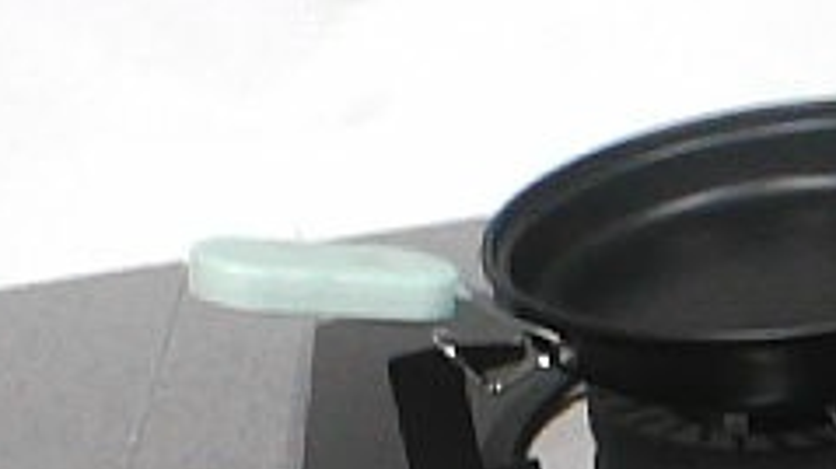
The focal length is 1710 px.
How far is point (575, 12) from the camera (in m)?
0.718
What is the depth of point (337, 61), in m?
0.718
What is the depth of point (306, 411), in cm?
60.1
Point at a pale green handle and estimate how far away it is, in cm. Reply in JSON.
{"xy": [271, 274], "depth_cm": 39.9}
